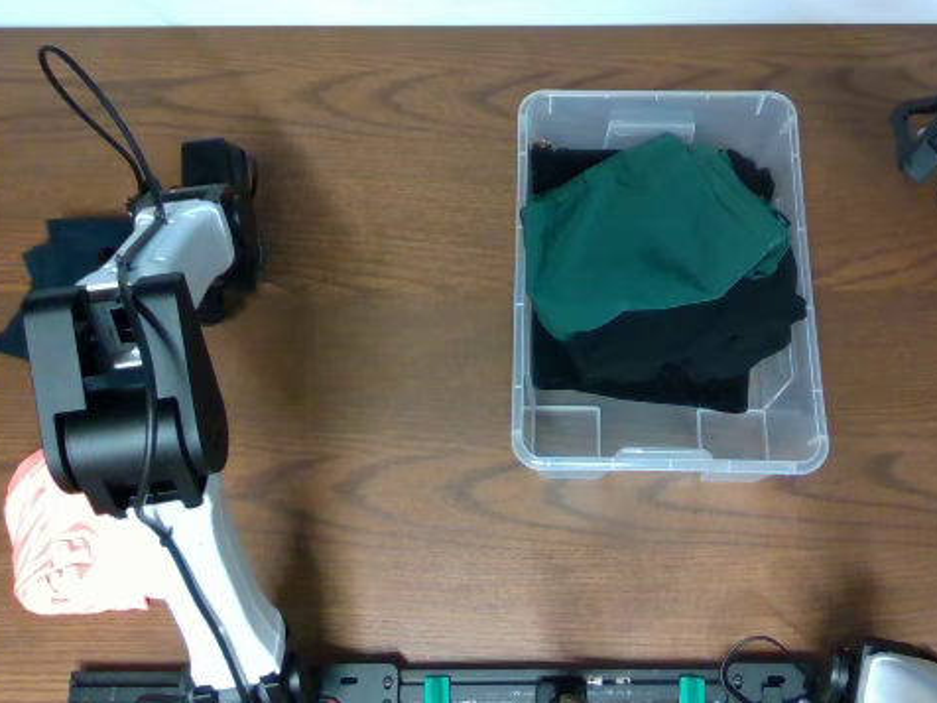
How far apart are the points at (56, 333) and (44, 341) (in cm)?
0.8
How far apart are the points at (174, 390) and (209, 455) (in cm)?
4.7
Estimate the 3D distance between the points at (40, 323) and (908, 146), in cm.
54.8
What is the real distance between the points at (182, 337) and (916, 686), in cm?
52.9
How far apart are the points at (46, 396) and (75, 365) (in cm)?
2.5
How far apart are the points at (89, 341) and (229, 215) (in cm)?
20.4
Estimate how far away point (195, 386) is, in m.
0.543
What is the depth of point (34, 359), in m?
0.529
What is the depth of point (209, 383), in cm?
57.2
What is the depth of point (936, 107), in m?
0.585
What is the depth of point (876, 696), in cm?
65.5
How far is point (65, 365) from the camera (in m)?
0.530
